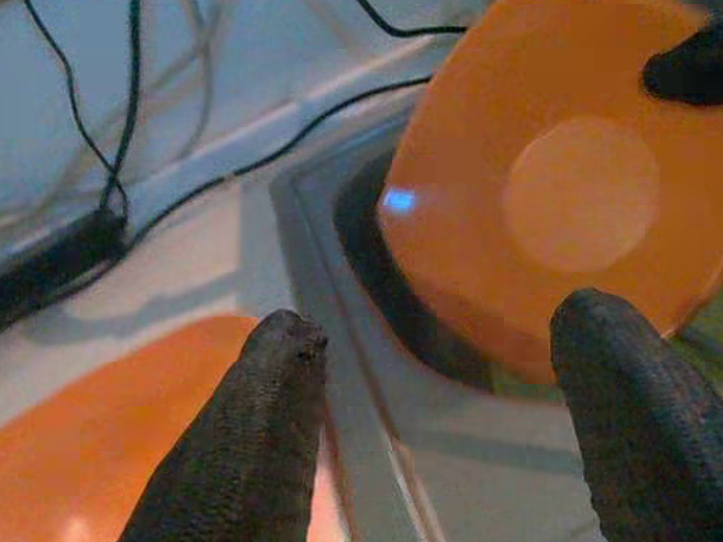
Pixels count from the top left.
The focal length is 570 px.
(1) What's the distance from my viewpoint to the spot at (437, 458)? Roughly is fine.
Solution: 7 in
(2) Am I right that the spot at (371, 81) is closer to the camera than the spot at (282, 206), or not? True or false?
Solution: False
(3) Given the spot at (88, 161) and the spot at (281, 208), return the one closer to the camera.
Solution: The spot at (281, 208)
